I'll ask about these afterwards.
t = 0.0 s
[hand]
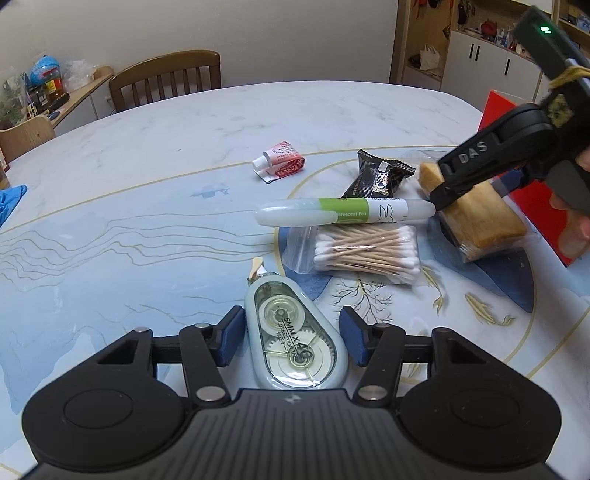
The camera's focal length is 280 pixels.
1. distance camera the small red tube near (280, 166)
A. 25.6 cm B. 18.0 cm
A. 25.6 cm
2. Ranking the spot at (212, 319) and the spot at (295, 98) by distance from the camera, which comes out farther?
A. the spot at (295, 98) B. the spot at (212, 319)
A. the spot at (295, 98)
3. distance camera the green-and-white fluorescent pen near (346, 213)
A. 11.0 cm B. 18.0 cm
B. 18.0 cm
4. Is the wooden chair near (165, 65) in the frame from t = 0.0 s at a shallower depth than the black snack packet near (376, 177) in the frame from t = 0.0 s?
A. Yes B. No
B. No
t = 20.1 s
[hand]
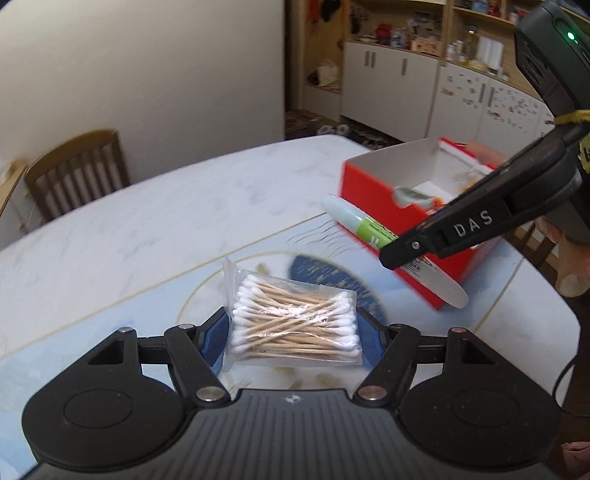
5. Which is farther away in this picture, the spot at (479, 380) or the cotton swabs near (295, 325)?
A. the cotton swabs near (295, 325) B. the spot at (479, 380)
A. the cotton swabs near (295, 325)
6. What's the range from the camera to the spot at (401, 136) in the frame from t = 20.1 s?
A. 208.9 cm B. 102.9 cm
A. 208.9 cm
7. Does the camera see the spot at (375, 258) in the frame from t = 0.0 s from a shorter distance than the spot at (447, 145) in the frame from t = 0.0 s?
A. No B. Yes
B. Yes
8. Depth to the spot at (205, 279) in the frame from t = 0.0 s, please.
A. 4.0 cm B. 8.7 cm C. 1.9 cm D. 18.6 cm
D. 18.6 cm
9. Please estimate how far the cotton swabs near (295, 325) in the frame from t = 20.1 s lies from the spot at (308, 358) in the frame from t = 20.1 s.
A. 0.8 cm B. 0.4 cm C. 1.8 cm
C. 1.8 cm
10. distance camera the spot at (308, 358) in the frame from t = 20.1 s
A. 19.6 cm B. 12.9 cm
B. 12.9 cm
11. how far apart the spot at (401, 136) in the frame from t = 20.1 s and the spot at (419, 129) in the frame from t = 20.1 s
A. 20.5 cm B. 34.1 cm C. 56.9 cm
A. 20.5 cm
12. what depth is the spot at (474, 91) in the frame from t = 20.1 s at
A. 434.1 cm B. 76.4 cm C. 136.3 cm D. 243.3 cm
C. 136.3 cm
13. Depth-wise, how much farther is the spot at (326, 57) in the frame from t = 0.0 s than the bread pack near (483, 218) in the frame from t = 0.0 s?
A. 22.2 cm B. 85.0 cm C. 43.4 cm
B. 85.0 cm
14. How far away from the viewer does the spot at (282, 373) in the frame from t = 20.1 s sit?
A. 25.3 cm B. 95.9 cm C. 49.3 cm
A. 25.3 cm
